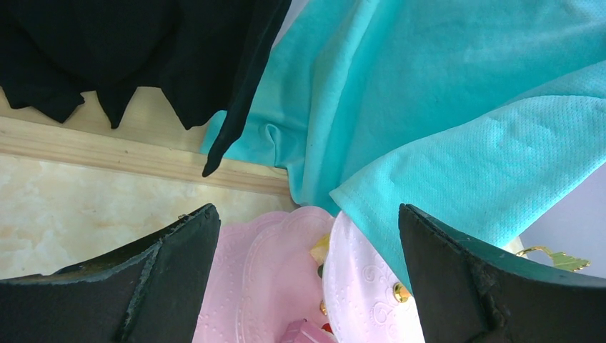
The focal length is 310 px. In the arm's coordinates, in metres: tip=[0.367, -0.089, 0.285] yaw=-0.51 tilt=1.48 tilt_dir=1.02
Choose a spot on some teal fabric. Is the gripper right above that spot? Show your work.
Teal fabric: pixel (398, 76)
Spot straight below the gripper: (199, 307)
Gap right in the picture ~ 0.097 m
Gap up in the picture ~ 0.167 m
Picture right, in the arm's axes = (cos(yaw), sin(yaw)) = (cos(-0.51), sin(-0.51)) = (0.873, -0.488)
Picture up, in the arm's axes = (-sin(yaw), cos(yaw)) = (0.488, 0.873)
Move = gap right * picture right + gap up * picture up = 0.097 * (0.873, -0.488) + 0.167 * (0.488, 0.873) = (0.166, 0.098) m
Target = tip + move = (0.367, -0.089) + (0.166, 0.098) = (0.533, 0.009) m
Distance to move = sqrt(0.166**2 + 0.098**2) = 0.193 m
Lined up (within 0.02 m)? 0.193 >= 0.02, so no
